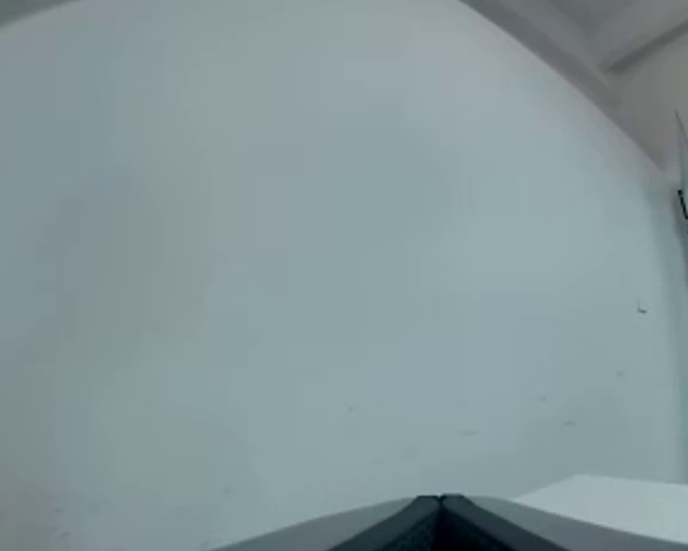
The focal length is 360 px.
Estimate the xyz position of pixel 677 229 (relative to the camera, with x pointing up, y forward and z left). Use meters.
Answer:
(0.365, 1.670, -2.034)

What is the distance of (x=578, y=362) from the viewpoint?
3.056 feet

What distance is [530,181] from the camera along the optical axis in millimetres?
1056

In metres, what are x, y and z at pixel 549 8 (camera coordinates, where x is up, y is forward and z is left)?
(1.915, 1.985, -1.276)

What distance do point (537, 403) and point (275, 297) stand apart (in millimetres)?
709

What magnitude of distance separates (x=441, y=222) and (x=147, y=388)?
689 millimetres

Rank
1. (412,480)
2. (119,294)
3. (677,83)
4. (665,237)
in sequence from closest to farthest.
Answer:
(119,294), (412,480), (665,237), (677,83)

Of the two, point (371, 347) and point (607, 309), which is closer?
point (371, 347)

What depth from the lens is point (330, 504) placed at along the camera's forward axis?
575 mm

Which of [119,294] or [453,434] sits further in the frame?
[453,434]

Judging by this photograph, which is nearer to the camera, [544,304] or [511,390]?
[511,390]

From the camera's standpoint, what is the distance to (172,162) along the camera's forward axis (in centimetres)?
65.3

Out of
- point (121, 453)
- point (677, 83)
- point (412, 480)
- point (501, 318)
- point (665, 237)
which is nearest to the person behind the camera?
point (121, 453)

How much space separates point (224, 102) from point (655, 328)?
1.780 m

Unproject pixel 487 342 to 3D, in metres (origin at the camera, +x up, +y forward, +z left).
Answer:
(-0.159, 0.807, -0.338)

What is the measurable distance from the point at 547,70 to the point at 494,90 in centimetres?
53.1

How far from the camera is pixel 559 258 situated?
3.325 feet

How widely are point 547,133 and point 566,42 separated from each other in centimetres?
147.0

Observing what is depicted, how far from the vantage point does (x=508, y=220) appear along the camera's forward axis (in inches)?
37.70

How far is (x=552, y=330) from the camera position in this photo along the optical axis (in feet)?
3.001

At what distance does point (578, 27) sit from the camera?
6.996 ft

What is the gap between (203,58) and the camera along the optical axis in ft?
2.392

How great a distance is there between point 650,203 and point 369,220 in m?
1.799
